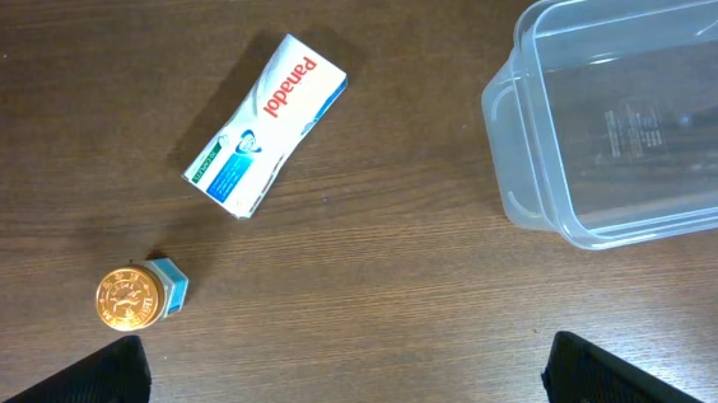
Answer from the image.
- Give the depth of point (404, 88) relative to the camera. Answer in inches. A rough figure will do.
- 12 in.
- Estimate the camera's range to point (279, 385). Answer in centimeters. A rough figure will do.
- 29 cm.
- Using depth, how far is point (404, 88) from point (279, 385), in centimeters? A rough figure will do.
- 24 cm.
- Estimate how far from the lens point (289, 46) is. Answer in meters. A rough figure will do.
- 0.28 m.
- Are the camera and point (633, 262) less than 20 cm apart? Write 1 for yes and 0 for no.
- 0
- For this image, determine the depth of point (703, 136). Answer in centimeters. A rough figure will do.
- 32 cm.
